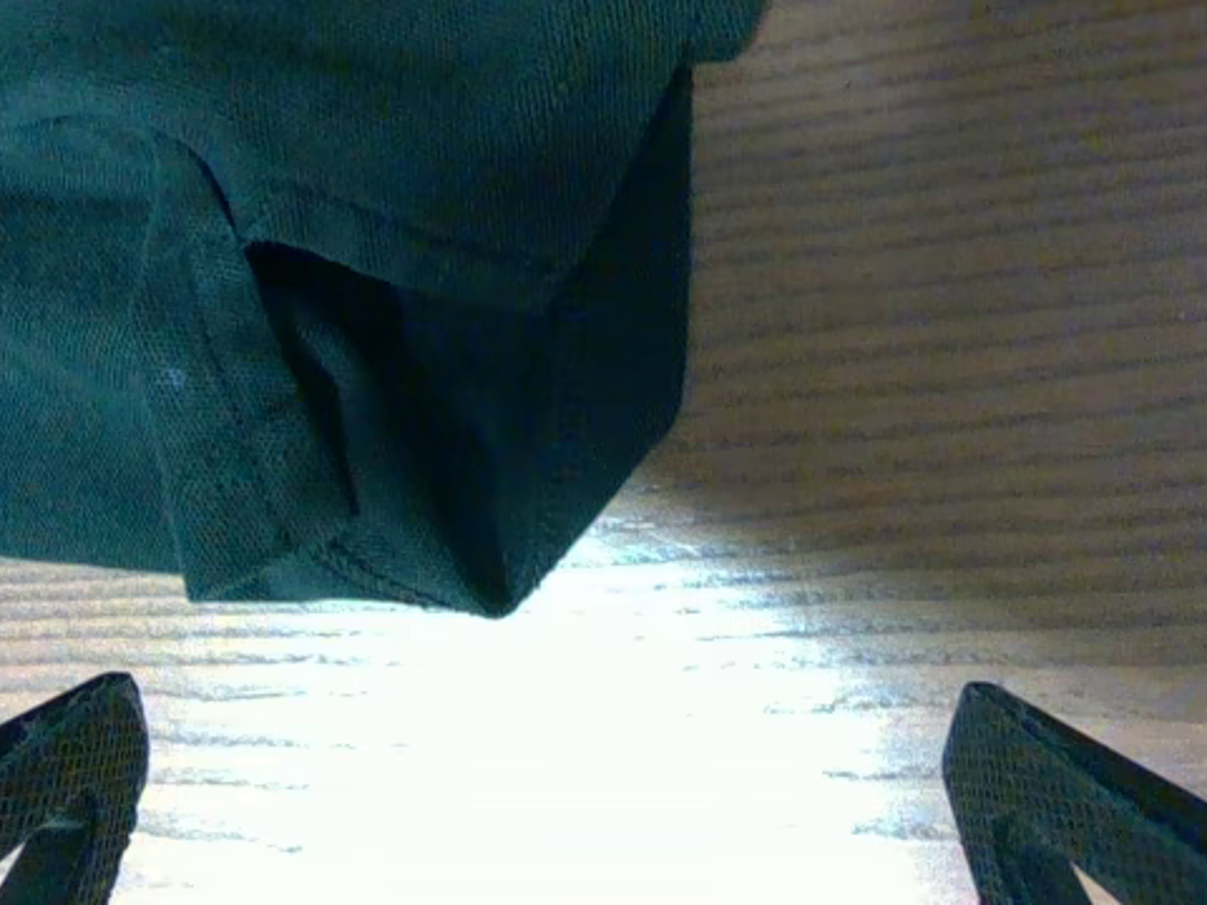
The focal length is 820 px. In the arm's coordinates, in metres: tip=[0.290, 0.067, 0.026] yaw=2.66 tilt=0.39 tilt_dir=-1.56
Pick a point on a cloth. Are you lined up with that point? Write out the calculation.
Cloth: at (217, 265)
Where the gripper would land: (589, 639)
Gap right in the image: about -0.056 m
Gap up in the image: about 0.060 m
Image right, in the arm's axes = (cos(yaw), sin(yaw)) = (cos(2.66), sin(2.66)) = (-0.886, 0.463)
Image up, in the arm's axes = (-sin(yaw), cos(yaw)) = (-0.463, -0.886)
Move = gap right * image right + gap up * image up = -0.056 * (-0.886, 0.463) + 0.060 * (-0.463, -0.886) = (0.022, -0.079) m
Target = tip + move = (0.290, 0.067) + (0.022, -0.079) = (0.312, -0.012) m
Distance to move = sqrt(0.022^2 + (-0.079)^2) = 0.082 m
Lined up (within 0.02 m)? 0.082 >= 0.02, so no
